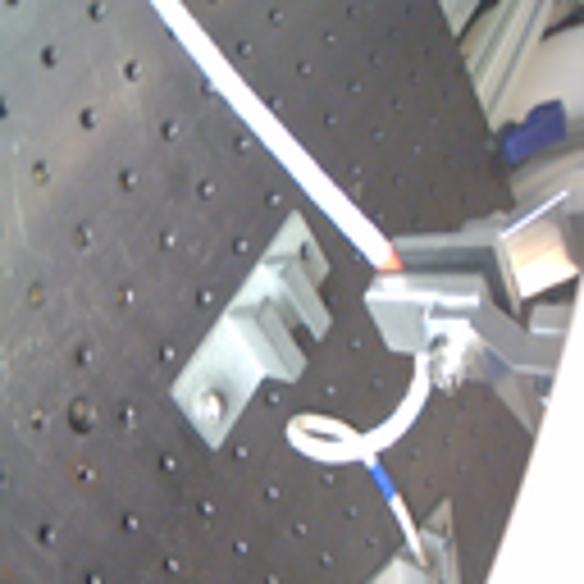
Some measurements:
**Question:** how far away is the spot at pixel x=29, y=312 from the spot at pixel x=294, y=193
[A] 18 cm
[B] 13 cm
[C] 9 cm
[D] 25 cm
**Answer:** B

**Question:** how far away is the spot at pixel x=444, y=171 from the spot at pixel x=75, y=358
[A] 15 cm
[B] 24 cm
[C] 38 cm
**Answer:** B

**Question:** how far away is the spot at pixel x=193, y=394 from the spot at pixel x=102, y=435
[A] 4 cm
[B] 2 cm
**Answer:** A

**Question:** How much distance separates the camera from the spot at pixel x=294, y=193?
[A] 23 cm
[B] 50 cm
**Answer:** A

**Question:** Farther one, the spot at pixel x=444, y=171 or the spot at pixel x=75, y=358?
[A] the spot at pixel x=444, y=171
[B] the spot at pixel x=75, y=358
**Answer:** A

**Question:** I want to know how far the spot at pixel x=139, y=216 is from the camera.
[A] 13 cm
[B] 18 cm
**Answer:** B

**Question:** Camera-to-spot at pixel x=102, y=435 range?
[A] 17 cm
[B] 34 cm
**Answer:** A

